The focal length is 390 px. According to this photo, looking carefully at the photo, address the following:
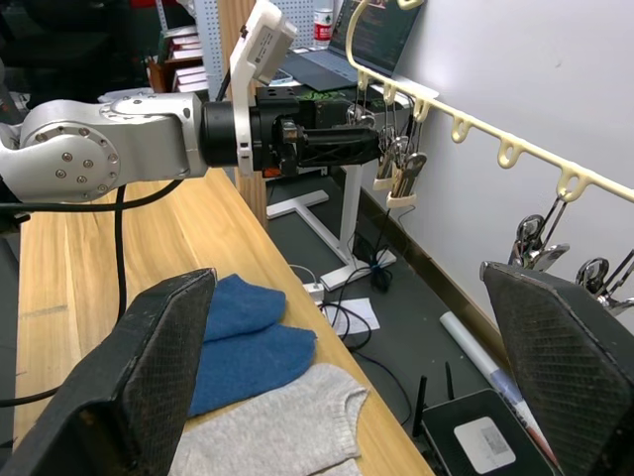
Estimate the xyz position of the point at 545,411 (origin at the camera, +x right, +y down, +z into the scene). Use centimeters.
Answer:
(4.7, 3.6, 7.8)

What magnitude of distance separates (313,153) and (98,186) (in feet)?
0.516

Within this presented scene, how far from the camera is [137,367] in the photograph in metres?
0.062

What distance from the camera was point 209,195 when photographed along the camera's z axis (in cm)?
62.7

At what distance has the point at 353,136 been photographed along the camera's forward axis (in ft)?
1.026

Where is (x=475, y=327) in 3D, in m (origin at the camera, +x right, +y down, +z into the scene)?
(0.467, 0.274, 1.131)

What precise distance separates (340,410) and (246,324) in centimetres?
13.1

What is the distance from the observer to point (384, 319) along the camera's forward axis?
3.872 feet

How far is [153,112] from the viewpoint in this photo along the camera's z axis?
0.876 ft

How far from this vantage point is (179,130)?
277 mm

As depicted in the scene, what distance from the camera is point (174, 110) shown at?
0.271m

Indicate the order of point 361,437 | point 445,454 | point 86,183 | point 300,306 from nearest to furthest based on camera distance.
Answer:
point 86,183 < point 361,437 < point 300,306 < point 445,454

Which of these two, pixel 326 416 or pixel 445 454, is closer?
pixel 326 416

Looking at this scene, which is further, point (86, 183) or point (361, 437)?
point (361, 437)

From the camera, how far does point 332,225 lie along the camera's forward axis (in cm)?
148.4

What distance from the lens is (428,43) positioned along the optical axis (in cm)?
107.8

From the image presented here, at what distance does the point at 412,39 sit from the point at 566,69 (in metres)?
0.479

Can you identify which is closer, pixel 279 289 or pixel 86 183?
pixel 86 183

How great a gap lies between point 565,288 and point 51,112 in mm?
287

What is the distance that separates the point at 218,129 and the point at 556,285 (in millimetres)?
259

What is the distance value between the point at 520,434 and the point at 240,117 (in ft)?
3.346

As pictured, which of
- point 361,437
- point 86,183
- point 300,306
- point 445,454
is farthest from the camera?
point 445,454

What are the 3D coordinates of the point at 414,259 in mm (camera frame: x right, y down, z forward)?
(334, 85, 1330)
